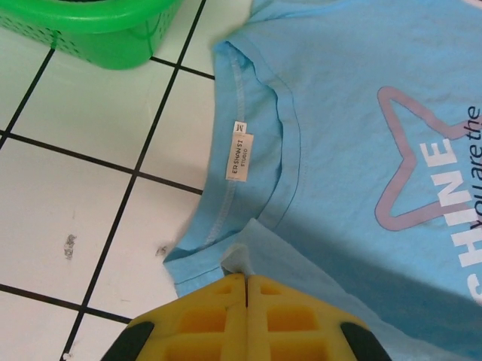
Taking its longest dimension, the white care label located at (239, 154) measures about 5.0 cm.
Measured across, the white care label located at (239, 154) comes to 1.7 cm.
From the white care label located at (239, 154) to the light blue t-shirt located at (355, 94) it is 12.6 cm.
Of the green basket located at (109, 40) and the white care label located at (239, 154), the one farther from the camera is the white care label.
